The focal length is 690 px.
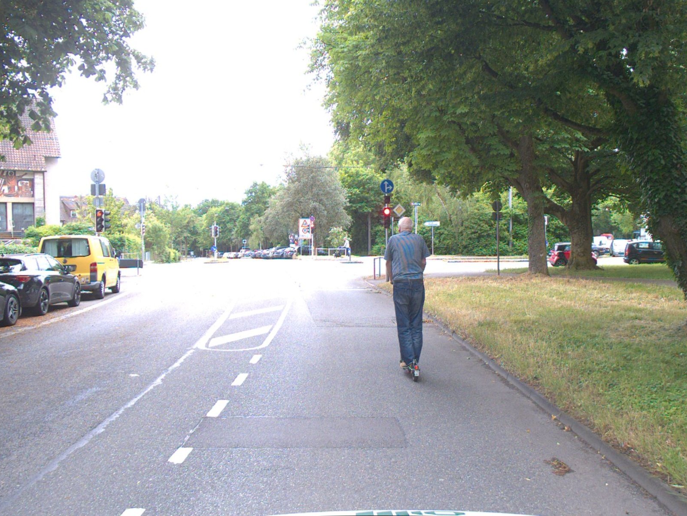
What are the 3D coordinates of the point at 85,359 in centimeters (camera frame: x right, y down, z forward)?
(-359, 134, 984)

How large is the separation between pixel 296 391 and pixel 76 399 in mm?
2243

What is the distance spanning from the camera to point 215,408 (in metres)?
6.79

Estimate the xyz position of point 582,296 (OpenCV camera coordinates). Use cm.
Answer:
(531, 82, 1515)

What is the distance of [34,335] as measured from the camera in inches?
498

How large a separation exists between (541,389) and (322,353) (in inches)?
153

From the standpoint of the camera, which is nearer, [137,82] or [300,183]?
[137,82]

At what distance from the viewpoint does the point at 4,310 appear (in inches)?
567

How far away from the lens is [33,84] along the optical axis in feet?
44.2

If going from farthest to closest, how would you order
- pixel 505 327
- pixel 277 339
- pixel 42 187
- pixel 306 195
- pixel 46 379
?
pixel 306 195, pixel 42 187, pixel 277 339, pixel 505 327, pixel 46 379

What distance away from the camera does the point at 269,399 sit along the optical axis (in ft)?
23.6

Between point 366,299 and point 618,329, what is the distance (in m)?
11.6

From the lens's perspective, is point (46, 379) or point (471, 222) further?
point (471, 222)

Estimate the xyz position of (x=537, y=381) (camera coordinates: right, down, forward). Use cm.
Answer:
(217, 131, 766)

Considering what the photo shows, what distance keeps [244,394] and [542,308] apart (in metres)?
7.32

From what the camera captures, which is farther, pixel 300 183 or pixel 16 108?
pixel 300 183

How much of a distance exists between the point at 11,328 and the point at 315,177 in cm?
5603

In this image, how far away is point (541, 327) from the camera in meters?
10.9

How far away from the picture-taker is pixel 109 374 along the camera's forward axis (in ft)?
28.2

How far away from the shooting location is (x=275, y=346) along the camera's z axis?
1104cm

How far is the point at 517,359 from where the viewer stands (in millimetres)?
8501

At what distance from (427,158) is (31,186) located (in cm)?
4528

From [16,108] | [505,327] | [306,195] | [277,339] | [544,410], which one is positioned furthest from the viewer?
[306,195]
